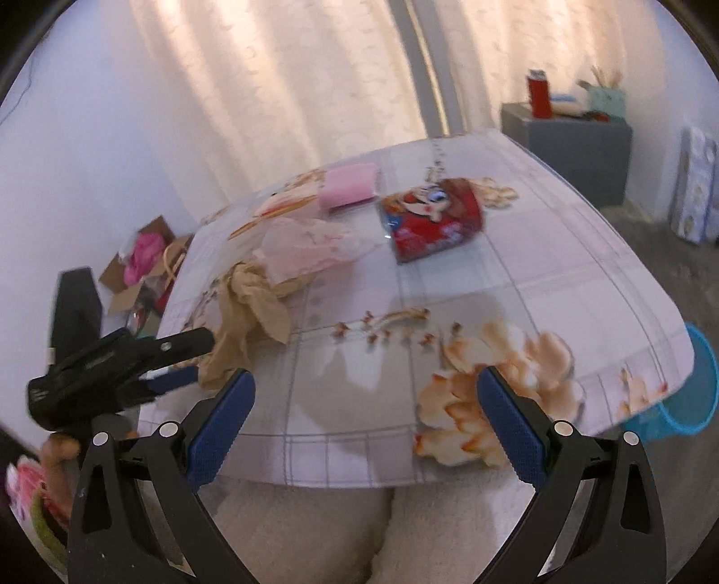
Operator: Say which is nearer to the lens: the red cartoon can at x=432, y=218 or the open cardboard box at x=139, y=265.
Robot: Pretty sure it's the red cartoon can.
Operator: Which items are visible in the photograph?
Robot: Table with floral cloth, red cartoon item, pink block, brown paper or cloth, curtains, blue basin
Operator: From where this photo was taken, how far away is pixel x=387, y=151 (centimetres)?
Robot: Looks like 49.1 centimetres.
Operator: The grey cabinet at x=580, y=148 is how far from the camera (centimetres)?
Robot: That's 65.0 centimetres.
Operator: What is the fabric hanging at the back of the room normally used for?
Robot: It is normally used to cover a window and block or soften the light.
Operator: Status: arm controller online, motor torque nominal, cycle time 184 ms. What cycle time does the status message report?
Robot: 184 ms
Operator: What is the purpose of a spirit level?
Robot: A spirit level is used to check whether a surface is perfectly horizontal or vertical.
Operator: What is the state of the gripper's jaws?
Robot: Open
